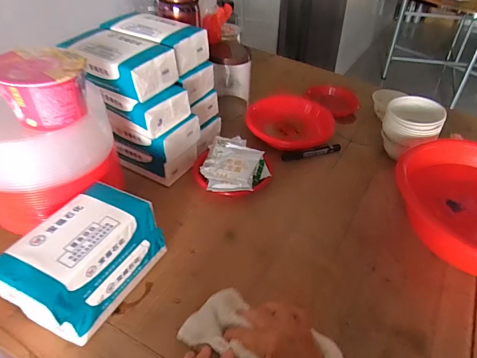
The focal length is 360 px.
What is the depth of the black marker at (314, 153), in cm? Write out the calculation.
Edge pixels: (281, 157), (341, 148)
True size across the line of sight ≈ 12.6 cm
Size in pixels = sqrt((341 - 281)^2 + (157 - 148)^2) = 61 px
Depth = focal length * true size / size in pixels = 360 * 12.6 / 61 = 74.4 cm
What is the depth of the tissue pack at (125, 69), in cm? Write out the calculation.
Edge pixels: (57, 45), (178, 80)
True size across the line of sight ≈ 19.4 cm
Size in pixels = sqrt((178 - 57)^2 + (80 - 45)^2) = 126 px
Depth = focal length * true size / size in pixels = 360 * 19.4 / 126 = 55.4 cm
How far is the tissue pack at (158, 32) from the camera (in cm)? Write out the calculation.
Edge pixels: (100, 25), (208, 58)
True size across the line of sight ≈ 19.5 cm
Size in pixels = sqrt((208 - 100)^2 + (58 - 25)^2) = 113 px
Depth = focal length * true size / size in pixels = 360 * 19.5 / 113 = 62.1 cm
